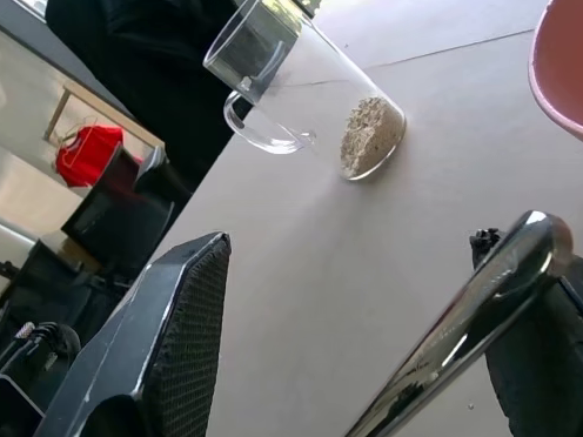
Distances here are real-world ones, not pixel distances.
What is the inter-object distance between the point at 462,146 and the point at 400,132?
0.053 m

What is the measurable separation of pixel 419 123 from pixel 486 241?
0.221 meters

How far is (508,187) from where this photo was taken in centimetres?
21.0

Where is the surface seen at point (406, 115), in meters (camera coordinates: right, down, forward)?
(0.080, -0.072, 0.323)

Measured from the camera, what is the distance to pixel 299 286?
310 millimetres

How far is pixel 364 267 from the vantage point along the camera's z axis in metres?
0.267

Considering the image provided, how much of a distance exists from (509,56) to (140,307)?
10.44 inches

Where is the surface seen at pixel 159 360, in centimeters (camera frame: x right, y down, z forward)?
(-1.7, 1.8, 6.0)

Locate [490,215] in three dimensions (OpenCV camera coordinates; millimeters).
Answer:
(91, -1, 210)

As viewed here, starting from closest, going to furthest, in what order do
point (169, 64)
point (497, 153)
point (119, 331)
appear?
point (119, 331)
point (497, 153)
point (169, 64)

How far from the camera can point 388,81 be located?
368 mm

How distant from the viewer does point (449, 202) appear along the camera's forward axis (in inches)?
9.41

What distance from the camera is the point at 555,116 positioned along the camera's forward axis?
5.00 inches

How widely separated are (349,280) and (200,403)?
0.664 ft

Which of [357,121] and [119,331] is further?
[357,121]

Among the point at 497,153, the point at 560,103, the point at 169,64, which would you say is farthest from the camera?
the point at 169,64

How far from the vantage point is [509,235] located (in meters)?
0.073

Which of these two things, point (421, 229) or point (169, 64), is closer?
point (421, 229)

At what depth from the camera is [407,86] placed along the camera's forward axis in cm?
34.1

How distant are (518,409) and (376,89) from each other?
248mm

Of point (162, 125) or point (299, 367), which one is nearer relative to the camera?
point (299, 367)

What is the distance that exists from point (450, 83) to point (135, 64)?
72.9 cm

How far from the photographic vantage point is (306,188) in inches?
14.85
